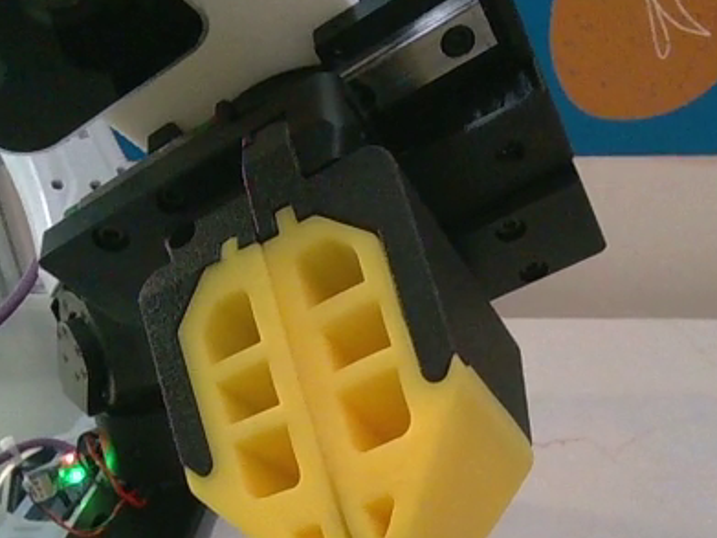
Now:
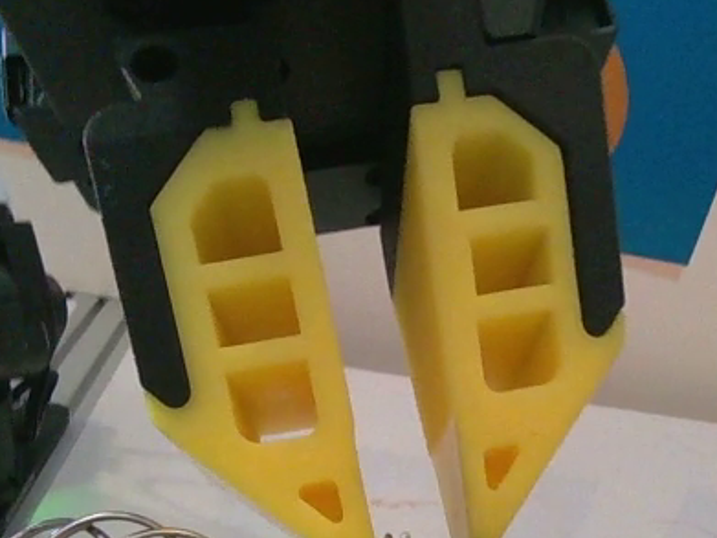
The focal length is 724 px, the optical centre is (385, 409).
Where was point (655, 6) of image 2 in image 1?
out of view
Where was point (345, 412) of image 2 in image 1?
moved
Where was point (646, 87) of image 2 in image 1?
out of view
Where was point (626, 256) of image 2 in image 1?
out of view
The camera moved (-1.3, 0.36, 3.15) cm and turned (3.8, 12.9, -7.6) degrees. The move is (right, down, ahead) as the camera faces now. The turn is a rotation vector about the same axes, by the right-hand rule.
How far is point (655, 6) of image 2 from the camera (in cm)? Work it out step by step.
Same point in image 1: out of view, so can't triangulate
Depth by eye: about 57.7 cm
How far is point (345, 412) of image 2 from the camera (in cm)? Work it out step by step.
Same point in image 1: it moved, so can't triangulate
Depth by eye: about 9.6 cm
